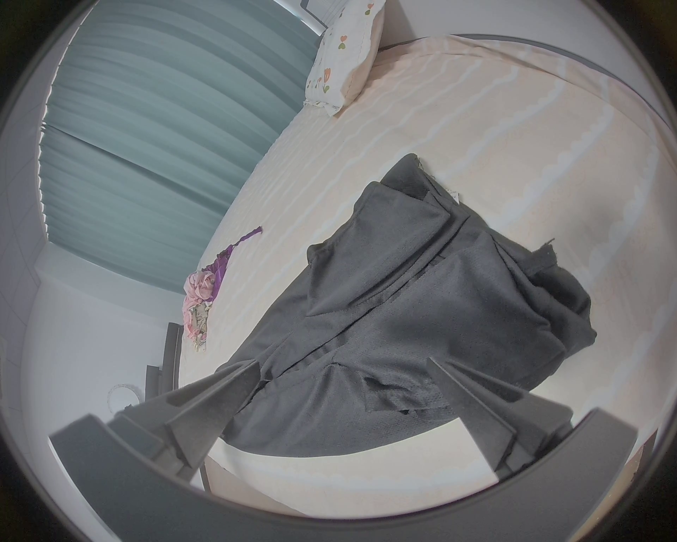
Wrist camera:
The z-distance from the camera to pixel (361, 168) is twenty-six centimetres.
The z-distance from the camera to pixel (247, 421) is twenty-three centimetres.
The z-distance from the camera to pixel (467, 316) is ten centimetres.
The z-distance from the camera to pixel (180, 309) is two hundred ten centimetres.
The z-distance from the camera to pixel (218, 191) is one hundred thirty-seven centimetres.
The z-distance from the camera to pixel (176, 239) is one hundred fifty-two centimetres.
